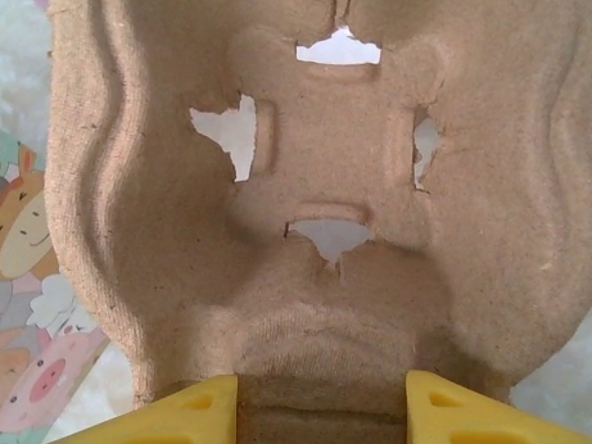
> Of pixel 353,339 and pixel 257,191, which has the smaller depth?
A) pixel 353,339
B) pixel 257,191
A
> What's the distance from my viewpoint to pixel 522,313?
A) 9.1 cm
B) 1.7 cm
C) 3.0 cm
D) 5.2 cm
A
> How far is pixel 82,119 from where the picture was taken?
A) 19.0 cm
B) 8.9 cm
B
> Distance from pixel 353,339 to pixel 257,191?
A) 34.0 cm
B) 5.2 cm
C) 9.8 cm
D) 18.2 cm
B
